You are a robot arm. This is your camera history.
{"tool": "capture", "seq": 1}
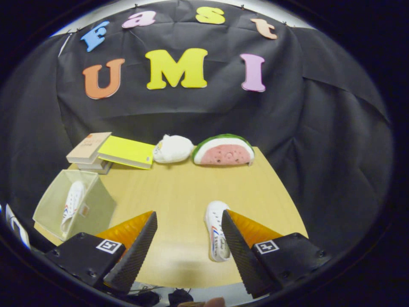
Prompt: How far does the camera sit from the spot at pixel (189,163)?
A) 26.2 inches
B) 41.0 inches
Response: A

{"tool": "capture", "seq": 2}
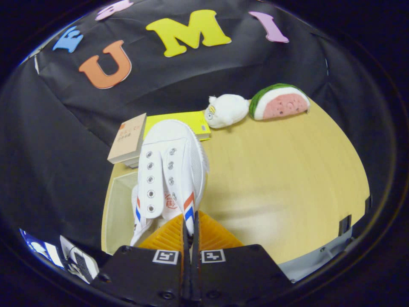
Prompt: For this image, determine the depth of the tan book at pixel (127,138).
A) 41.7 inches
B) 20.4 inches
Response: B

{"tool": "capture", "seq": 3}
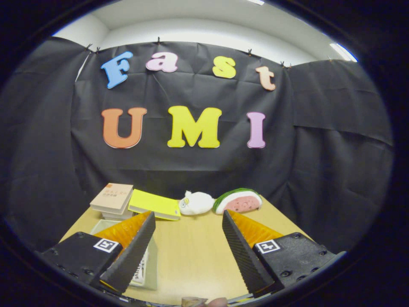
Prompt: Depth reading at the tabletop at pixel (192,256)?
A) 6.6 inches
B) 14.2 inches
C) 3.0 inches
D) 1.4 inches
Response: B

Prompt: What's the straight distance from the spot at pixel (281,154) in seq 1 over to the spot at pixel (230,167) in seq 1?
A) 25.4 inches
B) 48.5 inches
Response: A

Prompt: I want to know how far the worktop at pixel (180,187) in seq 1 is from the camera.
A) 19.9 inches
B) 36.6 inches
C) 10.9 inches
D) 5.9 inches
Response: A

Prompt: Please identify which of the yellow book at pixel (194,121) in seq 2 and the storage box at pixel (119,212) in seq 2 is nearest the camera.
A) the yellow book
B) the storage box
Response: B

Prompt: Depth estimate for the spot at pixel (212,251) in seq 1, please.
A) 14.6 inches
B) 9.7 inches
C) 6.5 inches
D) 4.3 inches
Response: B

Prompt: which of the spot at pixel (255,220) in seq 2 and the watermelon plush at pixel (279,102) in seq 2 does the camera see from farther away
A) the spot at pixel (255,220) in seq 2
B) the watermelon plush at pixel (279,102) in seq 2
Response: B

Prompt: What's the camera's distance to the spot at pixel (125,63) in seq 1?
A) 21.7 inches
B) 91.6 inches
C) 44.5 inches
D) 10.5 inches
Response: A

